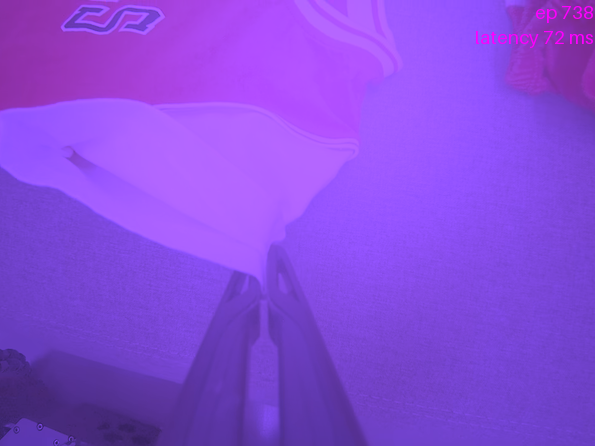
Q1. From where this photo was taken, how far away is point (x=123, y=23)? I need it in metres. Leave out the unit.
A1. 0.179

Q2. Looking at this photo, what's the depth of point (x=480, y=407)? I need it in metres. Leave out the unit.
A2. 0.167

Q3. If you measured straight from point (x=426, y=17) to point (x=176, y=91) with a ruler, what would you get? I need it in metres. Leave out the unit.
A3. 0.155

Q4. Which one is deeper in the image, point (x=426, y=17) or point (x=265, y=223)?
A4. point (x=426, y=17)

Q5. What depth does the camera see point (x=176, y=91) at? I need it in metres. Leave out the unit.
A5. 0.168

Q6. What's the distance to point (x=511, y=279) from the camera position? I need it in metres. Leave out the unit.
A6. 0.161

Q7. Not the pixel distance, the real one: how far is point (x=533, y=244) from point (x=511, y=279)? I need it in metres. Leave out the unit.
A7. 0.022

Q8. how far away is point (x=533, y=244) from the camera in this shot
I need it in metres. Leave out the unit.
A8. 0.163

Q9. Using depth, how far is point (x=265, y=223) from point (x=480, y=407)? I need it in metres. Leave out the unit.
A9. 0.160

